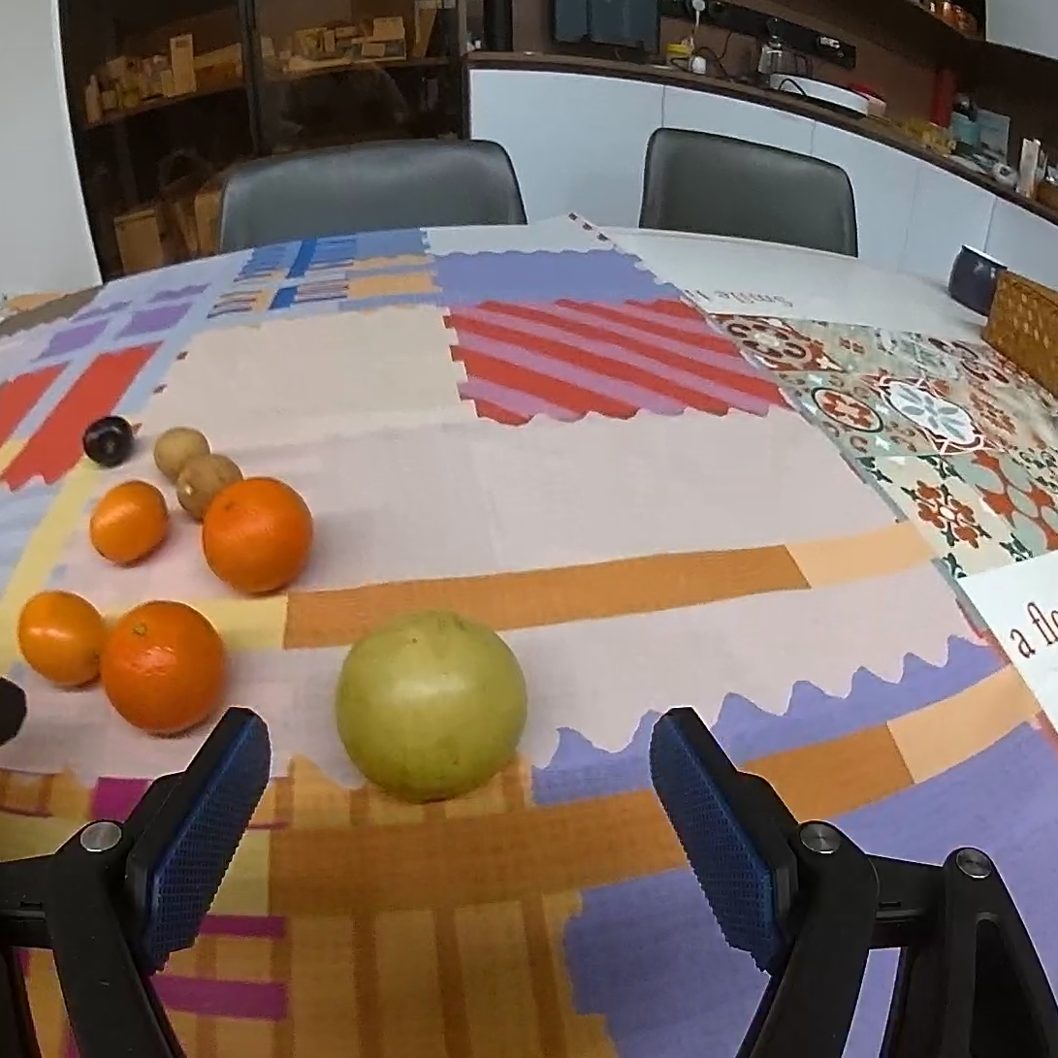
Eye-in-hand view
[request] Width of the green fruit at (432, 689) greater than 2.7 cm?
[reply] Yes
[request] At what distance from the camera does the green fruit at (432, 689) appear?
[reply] It's about 5.2 in away.
